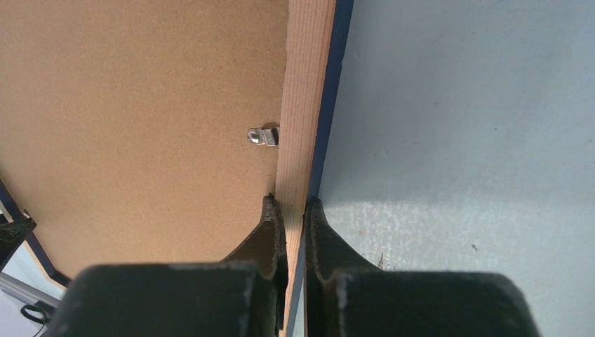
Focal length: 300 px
range offset pixel (123, 249) behind pixel (219, 65) - 130 mm
real distance pixel (219, 65) to pixel (123, 249) - 209 mm
pixel (207, 225) depth - 188 mm
pixel (65, 193) depth from viewpoint - 257 mm
pixel (431, 34) z-depth - 97 mm
pixel (429, 82) range from camera - 105 mm
straight-line distance pixel (207, 225) to pixel (429, 82) - 148 mm
